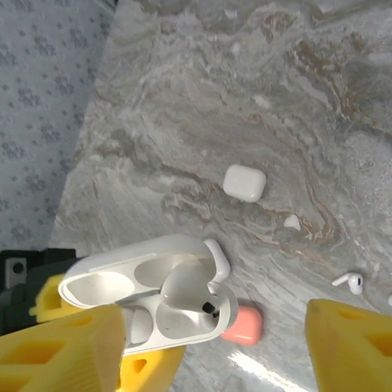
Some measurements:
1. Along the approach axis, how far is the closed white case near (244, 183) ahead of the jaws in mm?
321
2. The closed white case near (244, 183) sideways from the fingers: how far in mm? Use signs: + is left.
-45
